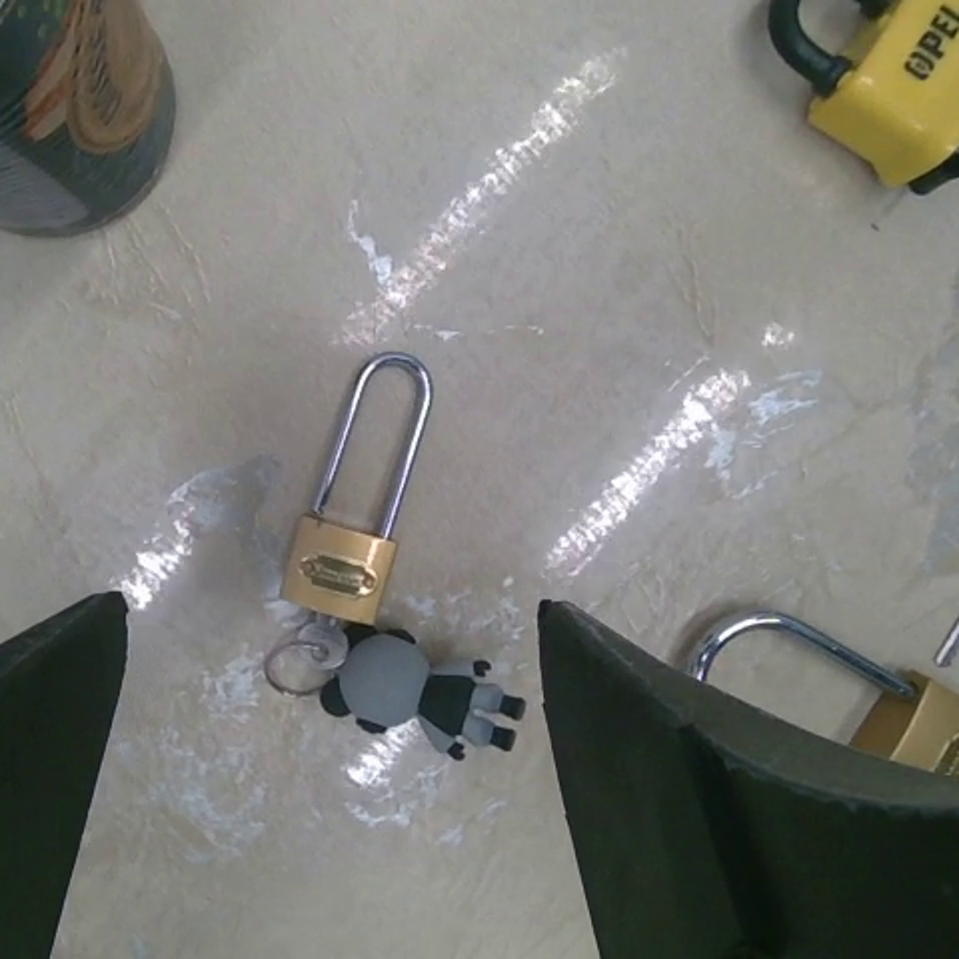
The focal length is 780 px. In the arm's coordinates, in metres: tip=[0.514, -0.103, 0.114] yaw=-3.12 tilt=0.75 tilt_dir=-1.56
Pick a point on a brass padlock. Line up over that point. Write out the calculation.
Brass padlock: pixel (340, 564)
Spot straight below the gripper: (337, 546)
Offset right in the picture: about 0.001 m
Offset up in the picture: about -0.005 m
Picture right, in the arm's axes = (cos(yaw), sin(yaw)) = (cos(-3.12), sin(-3.12)) = (-1.000, -0.022)
Picture up, in the arm's axes = (-sin(yaw), cos(yaw)) = (0.022, -1.000)
Move = offset right * picture right + offset up * picture up = 0.001 * (-1.000, -0.022) + (-0.005) * (0.022, -1.000) = (-0.001, 0.005) m
Target = tip + move = (0.514, -0.103) + (-0.001, 0.005) = (0.513, -0.098) m
Distance to move = sqrt((-0.001)^2 + 0.005^2) = 0.005 m
Already lined up (within 0.02 m)? 0.005 < 0.02, so yes
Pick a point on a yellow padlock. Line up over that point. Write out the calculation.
Yellow padlock: pixel (908, 98)
Spot straight below the gripper: (337, 546)
Offset right in the picture: about 0.152 m
Offset up in the picture: about 0.123 m
Picture right, in the arm's axes = (cos(yaw), sin(yaw)) = (cos(-3.12), sin(-3.12)) = (-1.000, -0.022)
Picture up, in the arm's axes = (-sin(yaw), cos(yaw)) = (0.022, -1.000)
Move = offset right * picture right + offset up * picture up = 0.152 * (-1.000, -0.022) + 0.123 * (0.022, -1.000) = (-0.149, -0.126) m
Target = tip + move = (0.514, -0.103) + (-0.149, -0.126) = (0.365, -0.229) m
Distance to move = sqrt((-0.149)^2 + (-0.126)^2) = 0.195 m
Already lined up (within 0.02 m)? 0.195 >= 0.02, so no
